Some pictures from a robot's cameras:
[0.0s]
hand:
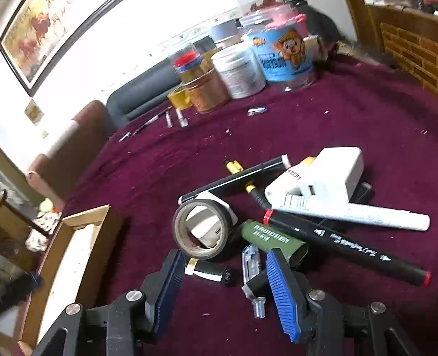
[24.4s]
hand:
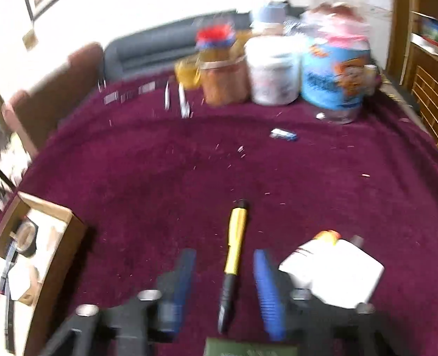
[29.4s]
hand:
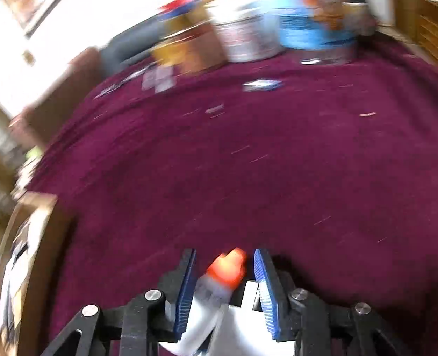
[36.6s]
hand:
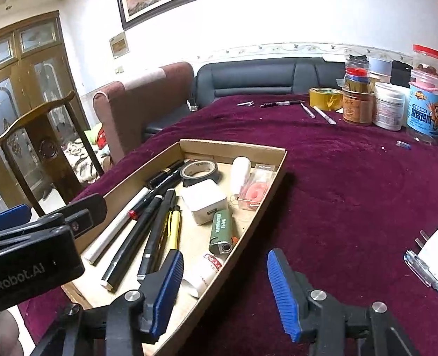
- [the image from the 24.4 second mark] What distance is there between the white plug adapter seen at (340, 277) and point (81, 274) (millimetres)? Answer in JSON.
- {"answer_mm": 261}
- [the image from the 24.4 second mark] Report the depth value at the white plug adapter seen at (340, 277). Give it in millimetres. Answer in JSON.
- {"answer_mm": 130}
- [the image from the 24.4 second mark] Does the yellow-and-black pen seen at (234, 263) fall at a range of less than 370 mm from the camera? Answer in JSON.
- {"answer": true}
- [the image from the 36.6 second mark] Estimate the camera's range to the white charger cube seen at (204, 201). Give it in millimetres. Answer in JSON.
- {"answer_mm": 243}
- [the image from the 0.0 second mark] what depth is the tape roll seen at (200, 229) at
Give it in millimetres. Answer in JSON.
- {"answer_mm": 204}
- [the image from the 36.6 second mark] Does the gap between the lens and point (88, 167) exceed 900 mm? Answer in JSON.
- {"answer": true}
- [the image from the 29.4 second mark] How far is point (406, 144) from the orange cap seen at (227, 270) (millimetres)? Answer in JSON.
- {"answer_mm": 175}
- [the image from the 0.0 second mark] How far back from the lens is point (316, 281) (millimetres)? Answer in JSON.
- {"answer_mm": 140}
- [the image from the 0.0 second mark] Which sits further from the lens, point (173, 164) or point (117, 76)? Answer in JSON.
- {"answer": "point (117, 76)"}
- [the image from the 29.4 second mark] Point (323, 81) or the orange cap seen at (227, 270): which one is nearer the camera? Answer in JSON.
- {"answer": "orange cap seen at (227, 270)"}
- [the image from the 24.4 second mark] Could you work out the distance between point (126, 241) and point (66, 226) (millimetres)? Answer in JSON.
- {"answer_mm": 75}
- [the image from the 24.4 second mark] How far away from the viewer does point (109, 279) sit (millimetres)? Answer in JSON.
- {"answer_mm": 185}
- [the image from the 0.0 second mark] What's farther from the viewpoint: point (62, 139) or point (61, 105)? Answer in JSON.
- {"answer": "point (61, 105)"}
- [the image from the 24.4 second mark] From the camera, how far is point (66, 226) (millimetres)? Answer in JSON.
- {"answer_mm": 195}
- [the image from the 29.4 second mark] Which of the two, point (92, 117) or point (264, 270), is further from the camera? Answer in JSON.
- {"answer": "point (92, 117)"}
